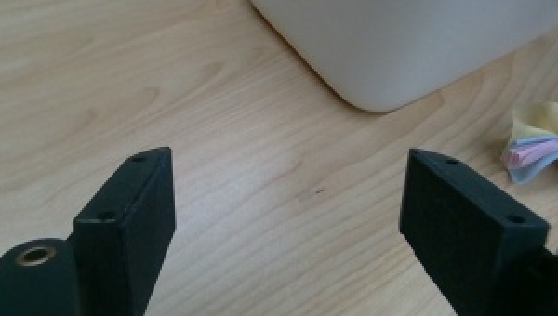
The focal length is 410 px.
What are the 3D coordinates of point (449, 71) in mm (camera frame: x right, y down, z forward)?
(114, -59, 281)

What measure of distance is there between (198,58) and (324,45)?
8.8cm

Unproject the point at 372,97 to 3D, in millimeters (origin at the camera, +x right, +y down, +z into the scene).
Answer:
(59, -38, 261)

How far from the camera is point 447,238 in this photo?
8.5 centimetres

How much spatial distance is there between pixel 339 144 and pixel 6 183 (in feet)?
0.634

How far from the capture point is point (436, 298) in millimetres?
218

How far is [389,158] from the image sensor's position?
26.4 cm

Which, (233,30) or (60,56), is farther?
(233,30)

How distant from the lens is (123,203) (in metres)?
0.072

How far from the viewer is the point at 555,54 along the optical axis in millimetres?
363

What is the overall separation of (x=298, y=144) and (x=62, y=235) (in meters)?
0.143

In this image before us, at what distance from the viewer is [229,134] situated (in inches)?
9.81

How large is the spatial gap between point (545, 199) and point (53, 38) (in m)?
0.342

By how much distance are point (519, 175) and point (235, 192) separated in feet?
0.592

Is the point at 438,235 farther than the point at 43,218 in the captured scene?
No

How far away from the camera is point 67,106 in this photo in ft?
0.775

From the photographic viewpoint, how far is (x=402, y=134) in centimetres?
27.7

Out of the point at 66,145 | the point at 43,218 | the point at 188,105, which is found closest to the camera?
the point at 43,218

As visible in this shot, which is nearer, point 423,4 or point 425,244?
point 425,244

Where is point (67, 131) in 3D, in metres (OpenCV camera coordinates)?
(-0.124, -0.016, 0.227)

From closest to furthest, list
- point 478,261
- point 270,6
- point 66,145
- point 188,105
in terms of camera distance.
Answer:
point 478,261, point 66,145, point 188,105, point 270,6

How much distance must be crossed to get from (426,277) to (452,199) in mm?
157

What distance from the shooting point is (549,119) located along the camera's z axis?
0.841 feet
